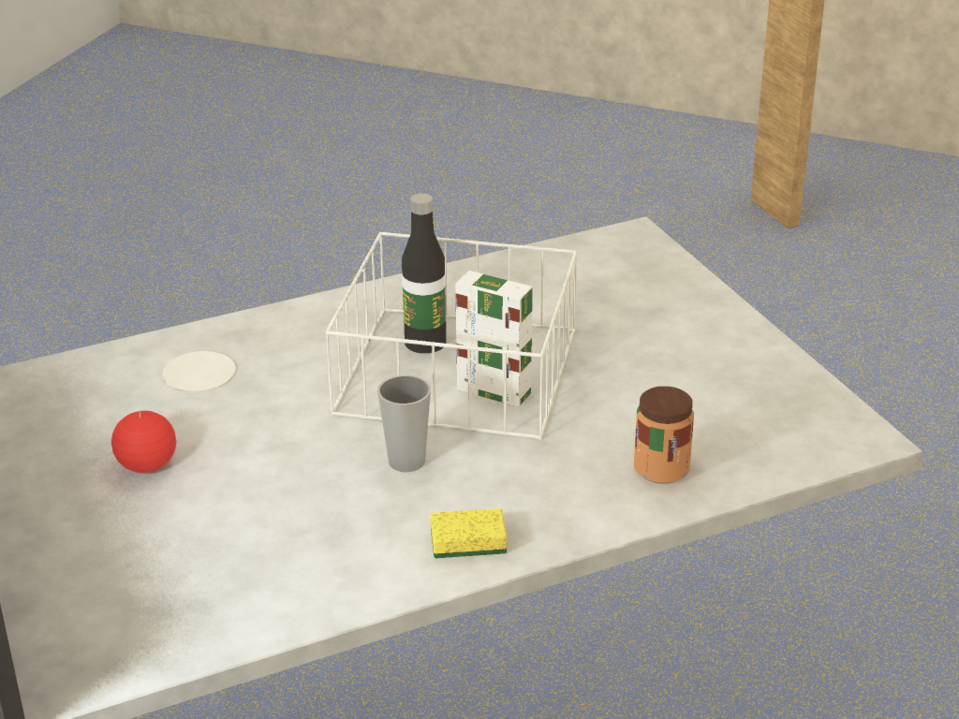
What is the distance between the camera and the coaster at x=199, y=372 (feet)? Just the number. 7.5
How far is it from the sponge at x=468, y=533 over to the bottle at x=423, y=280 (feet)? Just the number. 1.5
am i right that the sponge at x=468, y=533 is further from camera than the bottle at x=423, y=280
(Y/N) N
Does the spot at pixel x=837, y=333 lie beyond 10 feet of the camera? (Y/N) Y
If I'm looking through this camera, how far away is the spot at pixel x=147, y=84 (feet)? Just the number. 17.4
